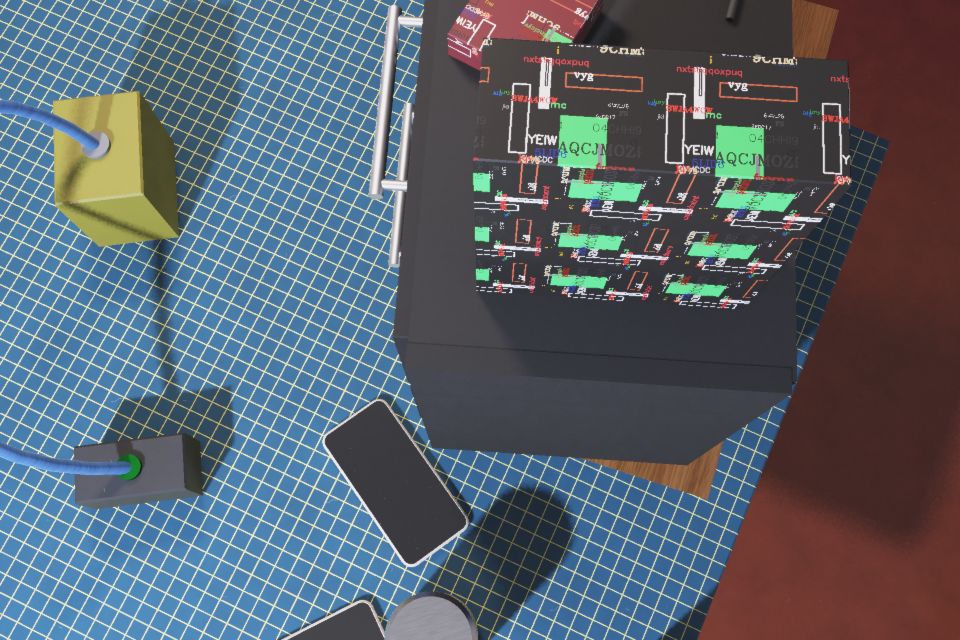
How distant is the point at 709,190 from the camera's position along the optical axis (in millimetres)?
471

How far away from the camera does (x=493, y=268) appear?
604 mm

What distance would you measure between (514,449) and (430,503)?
0.092 meters

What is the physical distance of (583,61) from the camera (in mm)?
470

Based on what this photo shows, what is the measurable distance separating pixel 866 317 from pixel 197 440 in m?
1.346

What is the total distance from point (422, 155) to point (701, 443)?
1.096 feet

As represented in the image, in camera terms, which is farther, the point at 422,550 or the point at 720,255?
the point at 422,550

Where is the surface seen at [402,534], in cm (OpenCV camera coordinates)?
(-7.1, 19.5, 93.4)

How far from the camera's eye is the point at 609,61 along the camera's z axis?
0.470m

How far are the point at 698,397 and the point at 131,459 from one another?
51.4 cm

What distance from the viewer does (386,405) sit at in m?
0.966

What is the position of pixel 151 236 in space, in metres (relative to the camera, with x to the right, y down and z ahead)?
(-0.323, -0.082, 1.008)

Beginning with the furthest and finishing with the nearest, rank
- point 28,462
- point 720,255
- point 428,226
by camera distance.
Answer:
point 28,462
point 428,226
point 720,255

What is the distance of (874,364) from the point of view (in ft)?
6.093

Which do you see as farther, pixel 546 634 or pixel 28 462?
pixel 546 634

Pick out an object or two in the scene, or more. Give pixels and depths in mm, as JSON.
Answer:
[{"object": "box", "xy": [651, 169], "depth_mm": 456}]

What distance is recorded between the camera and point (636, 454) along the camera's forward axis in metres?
0.914

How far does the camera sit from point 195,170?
1040mm
